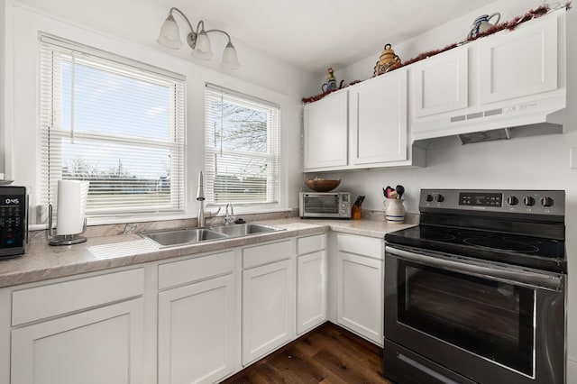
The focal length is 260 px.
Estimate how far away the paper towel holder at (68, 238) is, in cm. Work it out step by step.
Edges: (50, 204), (51, 246)
Real size ~ 22.7 cm
Apparent size = sqrt((51 - 50)**2 + (246 - 204)**2) = 42 px
Depth = focal length * real size / apparent size = 260 * 22.7 / 42 = 140.5 cm
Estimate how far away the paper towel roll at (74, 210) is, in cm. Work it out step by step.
Edges: (73, 180), (71, 235)
Real size ~ 29.3 cm
Apparent size = sqrt((73 - 71)**2 + (235 - 180)**2) = 55 px
Depth = focal length * real size / apparent size = 260 * 29.3 / 55 = 138.5 cm
